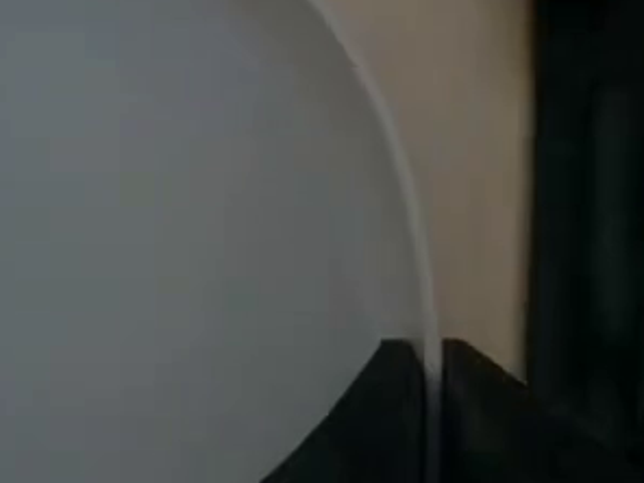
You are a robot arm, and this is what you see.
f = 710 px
| greater camera distance (the spot at 290,333, the spot at 447,212) | the spot at 447,212 |
| spatial distance the spot at 447,212 to the spot at 542,305 | 2.7 cm |
| Euclidean distance the spot at 527,85 to the spot at 214,57 | 6.6 cm |
